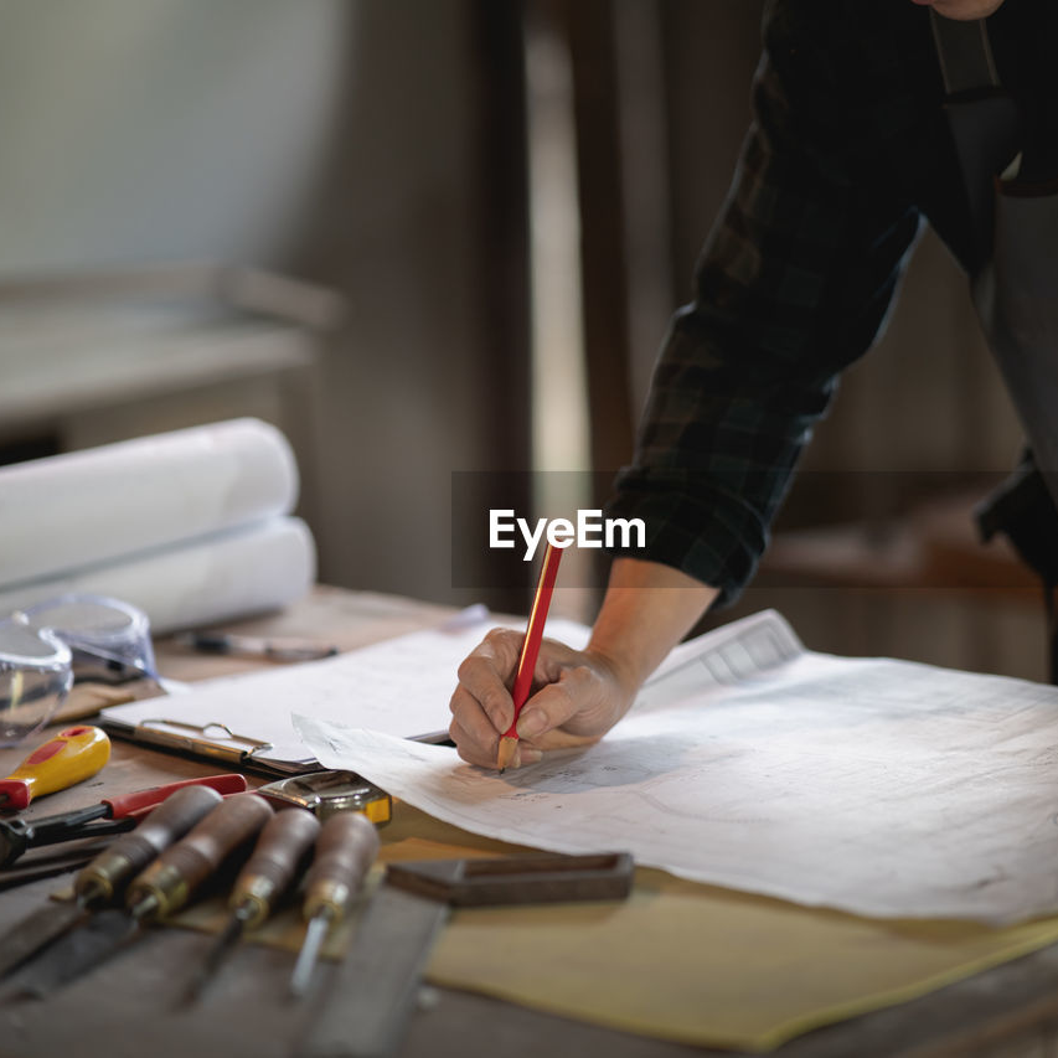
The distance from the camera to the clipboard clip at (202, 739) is 5.3 feet.
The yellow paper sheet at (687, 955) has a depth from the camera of 4.1 feet.
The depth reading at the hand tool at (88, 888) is 4.3 feet.
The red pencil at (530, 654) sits 5.2 feet from the camera.
